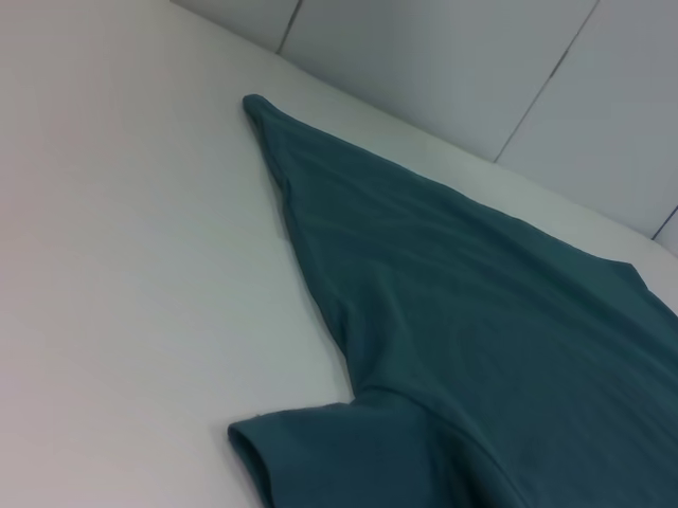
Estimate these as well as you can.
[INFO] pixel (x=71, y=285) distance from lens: 10.6 inches
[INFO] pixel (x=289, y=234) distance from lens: 16.6 inches
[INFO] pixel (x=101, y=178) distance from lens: 14.3 inches
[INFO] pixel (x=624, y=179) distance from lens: 45.2 inches
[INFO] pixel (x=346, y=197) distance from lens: 21.3 inches
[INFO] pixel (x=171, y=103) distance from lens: 21.0 inches
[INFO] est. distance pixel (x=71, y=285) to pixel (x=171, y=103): 11.8 inches
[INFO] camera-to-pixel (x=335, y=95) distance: 35.9 inches
